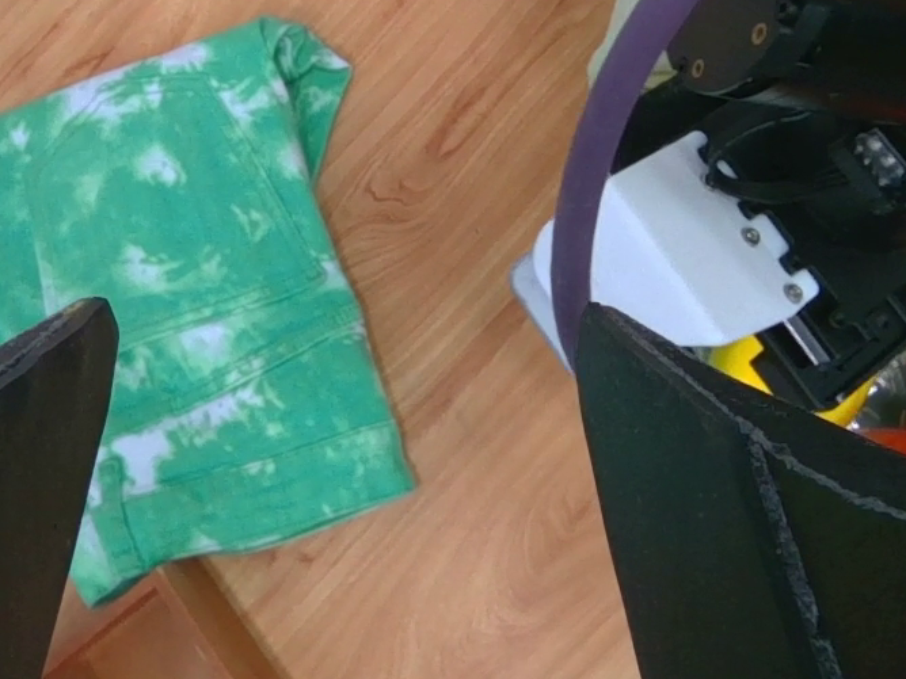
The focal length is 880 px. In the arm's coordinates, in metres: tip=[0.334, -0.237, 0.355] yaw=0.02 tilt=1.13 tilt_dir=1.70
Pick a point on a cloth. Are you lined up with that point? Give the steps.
Cloth: at (162, 269)
Going straight down, the gripper lands at: (495, 398)
Offset right in the picture: about -0.179 m
Offset up in the picture: about 0.070 m
Picture right, in the arm's axes = (cos(yaw), sin(yaw)) = (cos(0.02), sin(0.02)) = (1.000, 0.020)
Picture up, in the arm's axes = (-sin(yaw), cos(yaw)) = (-0.020, 1.000)
Move = offset right * picture right + offset up * picture up = -0.179 * (1.000, 0.020) + 0.070 * (-0.020, 1.000) = (-0.180, 0.066) m
New position = tip + move = (0.334, -0.237) + (-0.180, 0.066) = (0.154, -0.171) m
Distance to move = sqrt((-0.180)^2 + 0.066^2) = 0.192 m
Lined up (within 0.02 m)? 0.192 >= 0.02, so no
